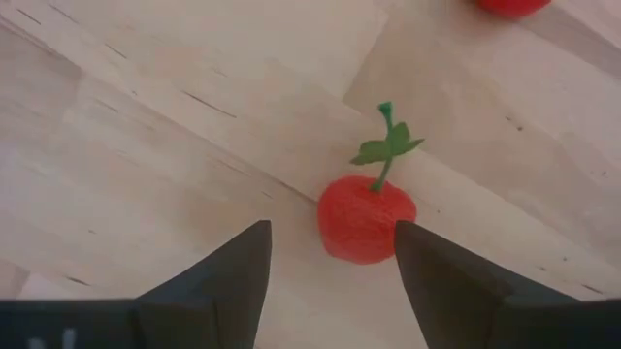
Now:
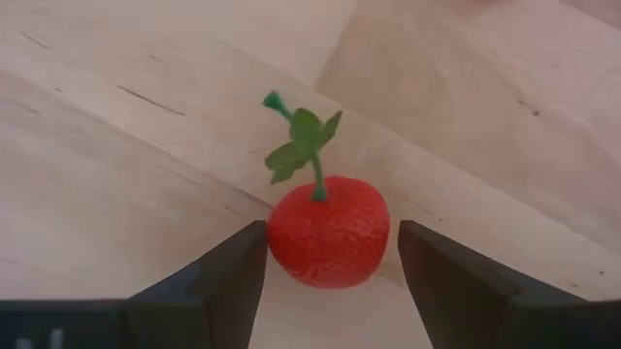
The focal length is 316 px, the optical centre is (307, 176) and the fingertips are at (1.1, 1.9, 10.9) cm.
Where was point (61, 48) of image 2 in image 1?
[138, 59]
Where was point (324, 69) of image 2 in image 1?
[350, 83]
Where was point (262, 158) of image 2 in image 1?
[296, 154]
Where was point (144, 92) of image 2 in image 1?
[204, 98]
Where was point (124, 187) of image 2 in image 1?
[182, 174]
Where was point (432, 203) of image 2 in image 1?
[431, 196]
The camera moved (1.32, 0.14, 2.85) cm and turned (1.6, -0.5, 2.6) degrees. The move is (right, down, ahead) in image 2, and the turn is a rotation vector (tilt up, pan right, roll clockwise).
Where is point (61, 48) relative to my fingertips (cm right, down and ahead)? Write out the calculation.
In image 1: (138, 59)
Lens distortion: small
With the camera's turn undone = (138, 59) rotated by (-1.6, 0.5, -2.6) degrees = (138, 77)
Shift in x = 138 - 61 = 77 px
Pixels from centre = 138 - 307 = -169 px
Depth = (focal length * move right - pixels from centre * move ahead) / shift = (316 * 1.32 - (-169) * 2.85) / 77 = (417.12 - (-481.65)) / 77 = 898.77 / 77 = 11.7 cm
Right of the camera = (x - centre x) * depth / focal length = (61 - 307) * 11.7 / 316 = -9.1 cm
Down from the camera = (y - centre y) * depth / focal length = (48 - 176) * 11.7 / 316 = -4.7 cm
Offset = (right, down, depth) - fingertips = (-9.1, -4.7, 11.7) - (1.1, 1.9, 10.9) = (-10.2, -6.6, 0.8) cm
Would the fingertips close on that exact spot? no
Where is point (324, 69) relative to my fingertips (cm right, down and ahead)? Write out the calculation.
In image 1: (350, 83)
Lens distortion: small
With the camera's turn undone = (350, 83) rotated by (-1.6, 0.5, -2.6) degrees = (348, 91)
Shift in x = 348 - 324 = 24 px
Pixels from centre = 348 - 307 = 41 px
Depth = (focal length * move right - pixels from centre * move ahead) / shift = (316 * 1.32 - 41 * 2.85) / 24 = (417.12 - 116.85) / 24 = 300.27 / 24 = 12.5 cm
Right of the camera = (x - centre x) * depth / focal length = (324 - 307) * 12.5 / 316 = 0.7 cm
Down from the camera = (y - centre y) * depth / focal length = (69 - 176) * 12.5 / 316 = -4.2 cm
Offset = (right, down, depth) - fingertips = (0.7, -4.2, 12.5) - (1.1, 1.9, 10.9) = (-0.4, -6.1, 1.6) cm
Would the fingertips close on that exact spot? no
